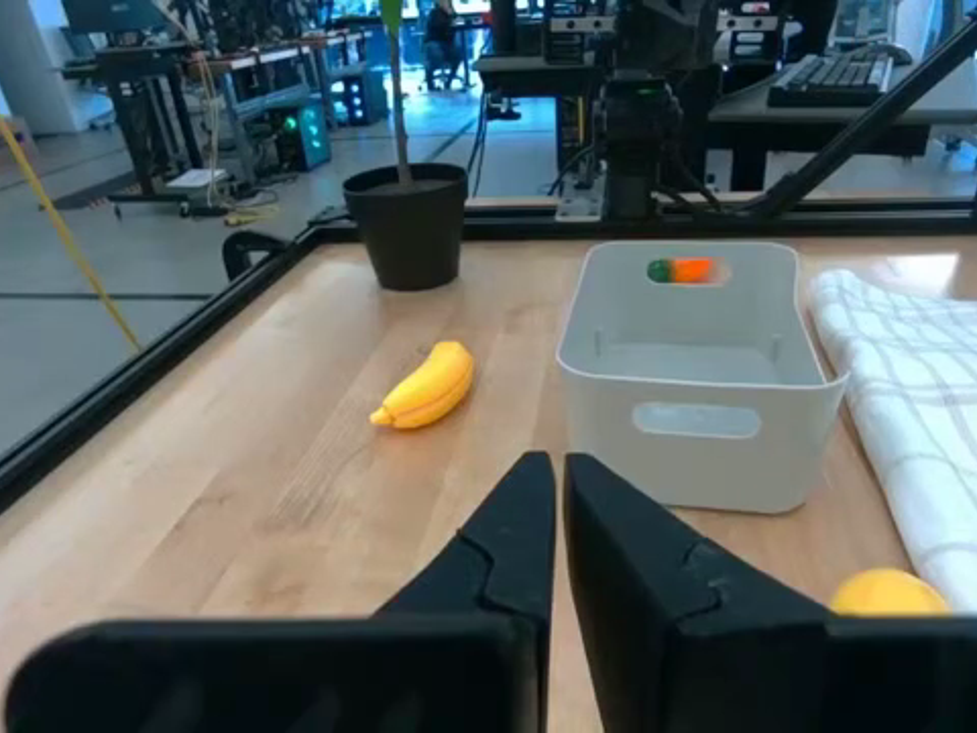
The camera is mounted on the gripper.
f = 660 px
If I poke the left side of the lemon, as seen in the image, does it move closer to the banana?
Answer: no
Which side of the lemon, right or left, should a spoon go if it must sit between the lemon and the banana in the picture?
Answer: left
